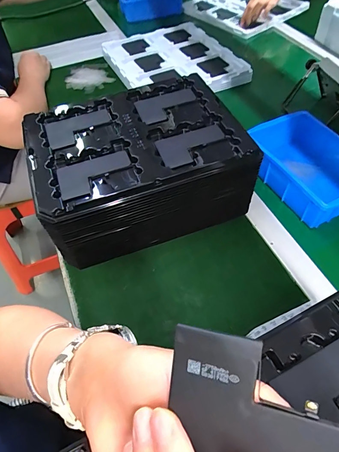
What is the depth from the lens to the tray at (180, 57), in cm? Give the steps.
Edge pixels: (103, 56), (248, 63)
Actual span across the line of sight ≈ 38.0 cm
Apparent span = sqrt((248 - 103)^2 + (63 - 56)^2) = 145 px
Focal length ≈ 300 px
Distance from the camera = focal length * actual span / apparent span = 300 * 38.0 / 145 = 78.6 cm
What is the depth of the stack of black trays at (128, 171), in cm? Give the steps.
Edge pixels: (35, 213), (261, 150)
Actual span across the line of sight ≈ 37.0 cm
Apparent span = sqrt((261 - 35)^2 + (213 - 150)^2) = 235 px
Distance from the camera = focal length * actual span / apparent span = 300 * 37.0 / 235 = 47.2 cm
